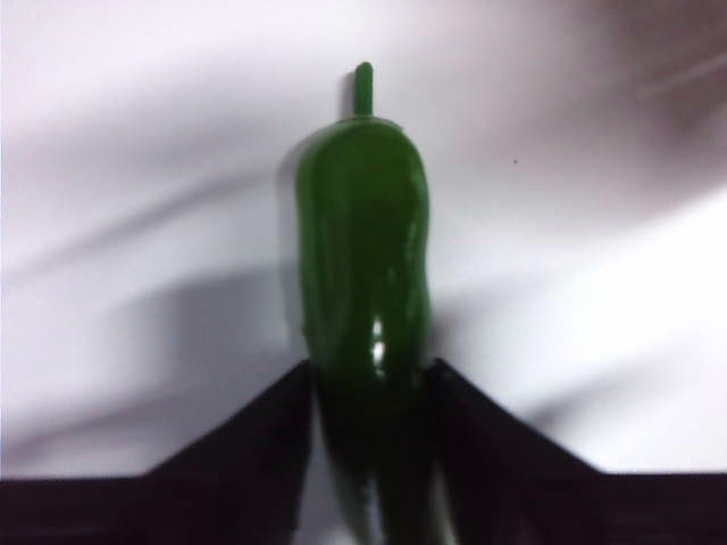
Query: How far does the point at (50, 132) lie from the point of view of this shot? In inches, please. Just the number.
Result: 5.7
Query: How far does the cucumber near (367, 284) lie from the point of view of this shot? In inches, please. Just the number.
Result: 4.5
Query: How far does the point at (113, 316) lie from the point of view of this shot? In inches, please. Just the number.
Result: 5.6
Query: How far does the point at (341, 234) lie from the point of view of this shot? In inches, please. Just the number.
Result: 4.6
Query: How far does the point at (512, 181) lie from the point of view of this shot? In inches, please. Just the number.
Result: 5.7
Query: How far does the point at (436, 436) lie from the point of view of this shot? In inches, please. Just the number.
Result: 4.7
